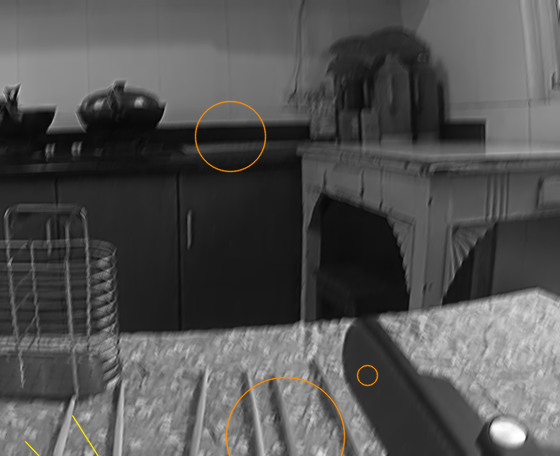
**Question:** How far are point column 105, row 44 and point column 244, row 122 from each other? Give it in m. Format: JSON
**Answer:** {"value_m": 0.68}

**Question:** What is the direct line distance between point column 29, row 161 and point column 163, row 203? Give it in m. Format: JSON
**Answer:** {"value_m": 0.46}

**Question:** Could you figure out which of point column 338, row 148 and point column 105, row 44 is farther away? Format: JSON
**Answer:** {"value": "point column 105, row 44"}

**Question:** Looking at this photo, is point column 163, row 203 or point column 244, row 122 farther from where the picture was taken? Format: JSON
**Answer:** {"value": "point column 244, row 122"}

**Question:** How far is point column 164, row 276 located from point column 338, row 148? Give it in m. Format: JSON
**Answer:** {"value_m": 0.68}

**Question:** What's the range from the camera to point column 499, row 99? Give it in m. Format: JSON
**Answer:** {"value_m": 1.78}

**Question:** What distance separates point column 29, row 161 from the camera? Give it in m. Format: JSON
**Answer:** {"value_m": 1.52}

